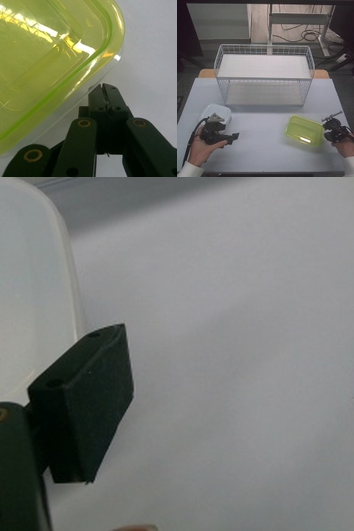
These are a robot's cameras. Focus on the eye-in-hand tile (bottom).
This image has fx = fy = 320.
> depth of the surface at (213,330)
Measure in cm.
19.7
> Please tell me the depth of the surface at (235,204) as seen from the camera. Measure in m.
0.237
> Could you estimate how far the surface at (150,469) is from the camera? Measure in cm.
16.6
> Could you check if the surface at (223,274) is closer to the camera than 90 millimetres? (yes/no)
no
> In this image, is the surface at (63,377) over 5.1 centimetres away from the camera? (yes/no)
yes
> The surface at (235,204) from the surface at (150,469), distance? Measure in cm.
19.2
